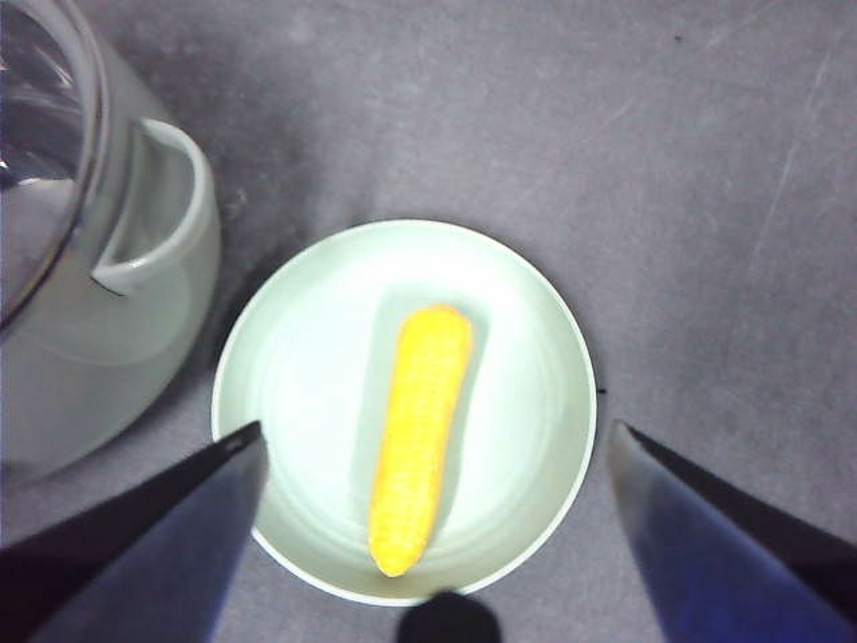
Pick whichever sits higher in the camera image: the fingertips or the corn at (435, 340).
the corn at (435, 340)
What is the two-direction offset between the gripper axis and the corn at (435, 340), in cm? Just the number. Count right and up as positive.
(-0.1, -5.0)
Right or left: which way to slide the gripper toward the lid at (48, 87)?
left
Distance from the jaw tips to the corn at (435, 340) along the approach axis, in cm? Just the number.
17.0
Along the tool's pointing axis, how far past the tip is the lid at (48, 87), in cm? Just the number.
24.4
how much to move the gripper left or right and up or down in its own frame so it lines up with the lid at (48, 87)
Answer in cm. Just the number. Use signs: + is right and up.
(-21.6, 7.1)
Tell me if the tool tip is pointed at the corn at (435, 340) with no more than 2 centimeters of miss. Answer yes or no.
no
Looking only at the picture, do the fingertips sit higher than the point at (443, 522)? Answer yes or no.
yes
